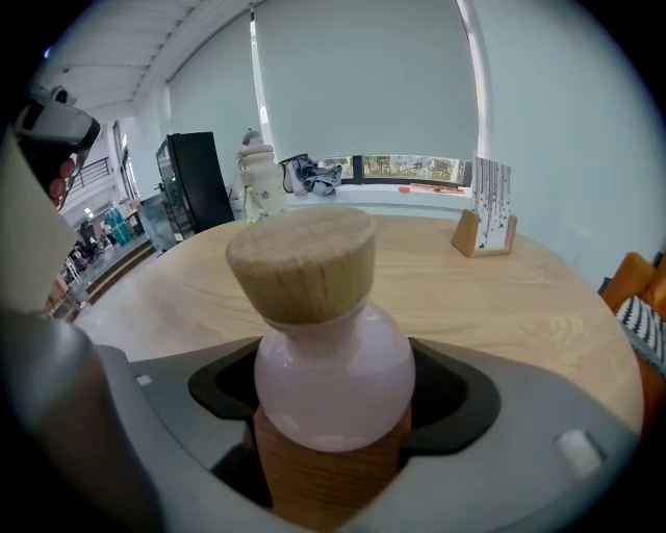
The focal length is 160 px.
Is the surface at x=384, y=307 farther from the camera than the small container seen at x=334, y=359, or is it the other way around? The surface at x=384, y=307
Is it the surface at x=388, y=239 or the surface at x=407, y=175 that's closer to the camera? The surface at x=388, y=239
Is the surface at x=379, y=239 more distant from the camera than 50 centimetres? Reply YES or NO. NO
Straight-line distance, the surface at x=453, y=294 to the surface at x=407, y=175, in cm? Approximately 140 centimetres
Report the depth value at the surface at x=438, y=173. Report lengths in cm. Approximately 110 centimetres
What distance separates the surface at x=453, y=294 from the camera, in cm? Approximately 13 centimetres
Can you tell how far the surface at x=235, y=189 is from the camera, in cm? Approximately 143 centimetres
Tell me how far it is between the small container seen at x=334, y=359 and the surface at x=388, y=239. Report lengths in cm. Approximately 20 centimetres
